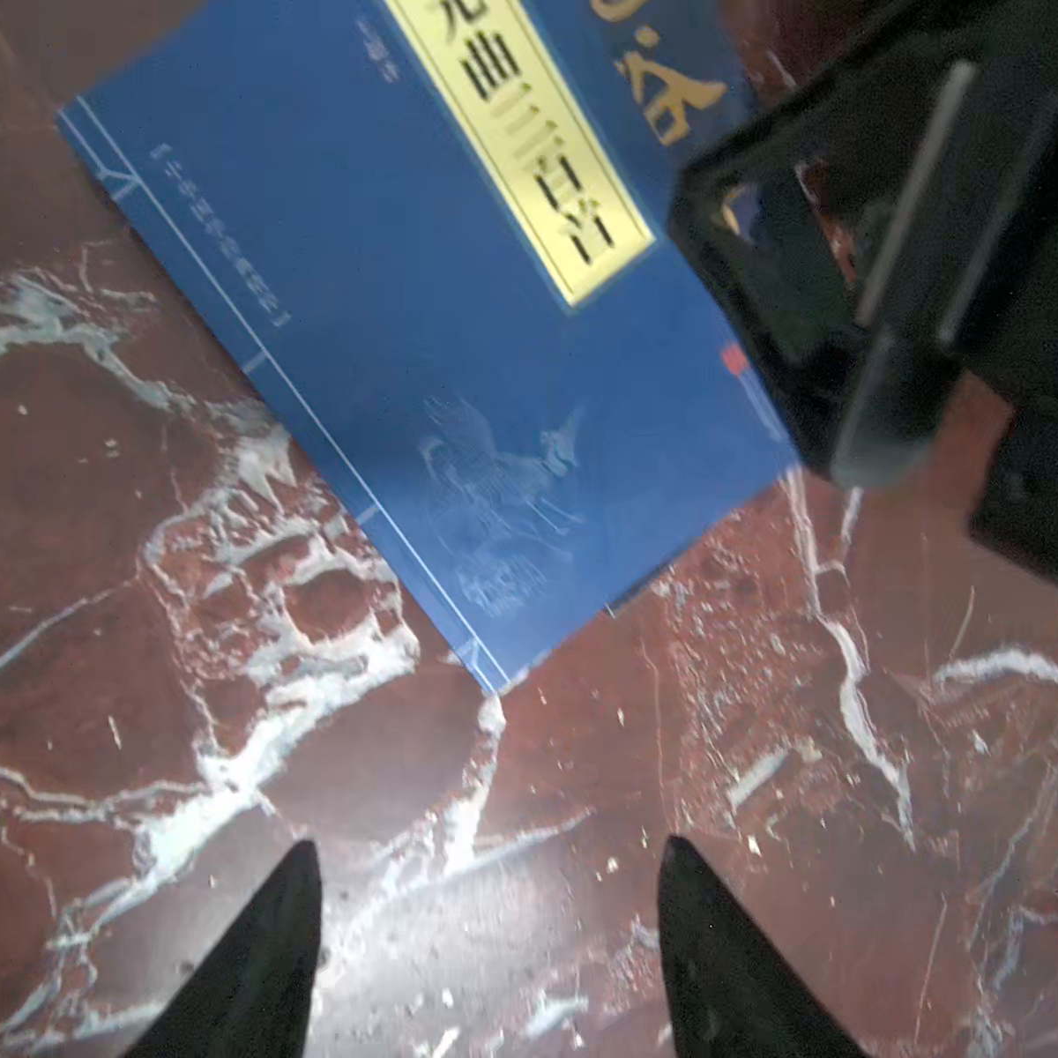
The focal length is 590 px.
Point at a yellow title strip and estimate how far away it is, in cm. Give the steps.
Position in the image: (487, 60)
Opposite edges: (477, 154), (573, 96)
Apparent size = √((573 − 477)² + (154 − 96)²) = 112 px
True size ≈ 3.1 cm
Depth = focal length × true size / apparent size = 590 × 3.1 / 112 = 16.3 cm
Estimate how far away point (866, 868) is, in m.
0.260
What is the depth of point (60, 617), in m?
0.160
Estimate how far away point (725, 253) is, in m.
0.119
